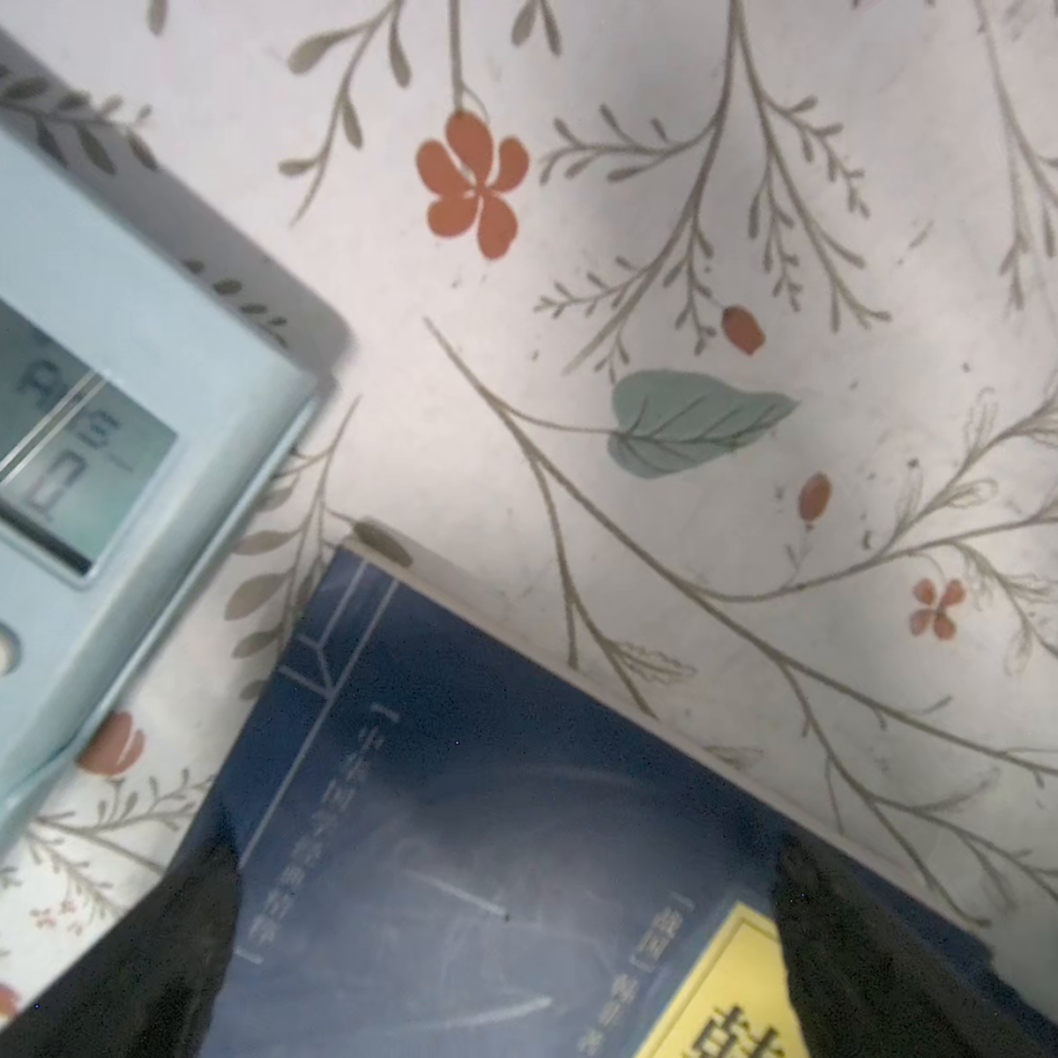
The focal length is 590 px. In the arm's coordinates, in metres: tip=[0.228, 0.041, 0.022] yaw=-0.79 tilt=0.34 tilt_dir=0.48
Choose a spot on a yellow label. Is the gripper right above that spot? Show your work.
Yellow label: pixel (731, 1016)
Where the gripper would land: (491, 845)
Error right in the image ≈ 0.043 m
Error up in the image ≈ -0.032 m
Image right, in the arm's axes = (cos(yaw), sin(yaw)) = (cos(-0.79), sin(-0.79)) = (0.704, -0.710)
Image up, in the arm's axes = (-sin(yaw), cos(yaw)) = (0.710, 0.704)
Move = error right × image right + error up × image up = 0.043 × (0.704, -0.710) + (-0.032) × (0.710, 0.704) = (0.008, -0.053) m
Target = tip + move = (0.228, 0.041) + (0.008, -0.053) = (0.236, -0.012) m
Length of the move = √(0.008² + (-0.053)²) = 0.054 m
Lined up (within 0.02 m)? 0.054 ≥ 0.02, so no
